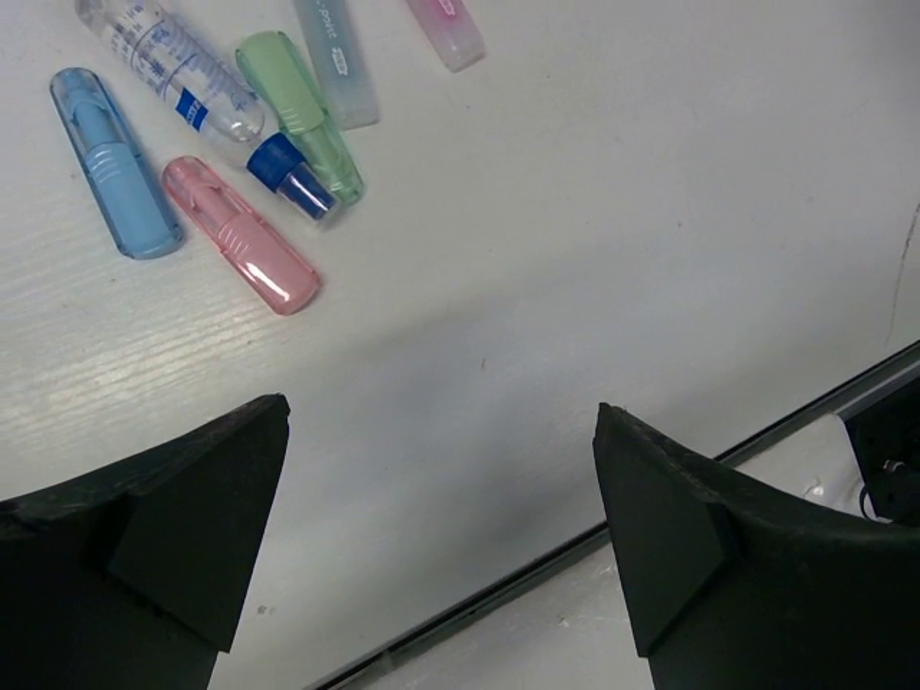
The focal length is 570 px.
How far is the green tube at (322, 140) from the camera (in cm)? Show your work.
Physical size ≈ 8.6 cm
Endpoints: (252, 36), (360, 197)
Size in pixels = √((360 - 252)² + (197 - 36)²) = 194 px
Distance from the camera = focal length × physical size / size in pixels = 570 × 8.6 / 194 = 25.3 cm
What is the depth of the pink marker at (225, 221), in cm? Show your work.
Physical size ≈ 8.6 cm
Endpoints: (168, 164), (307, 302)
Size in pixels = √((307 - 168)² + (302 - 164)²) = 196 px
Distance from the camera = focal length × physical size / size in pixels = 570 × 8.6 / 196 = 25.0 cm
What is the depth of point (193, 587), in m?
0.099
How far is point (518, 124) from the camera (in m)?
0.304
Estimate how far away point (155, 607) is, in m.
0.087
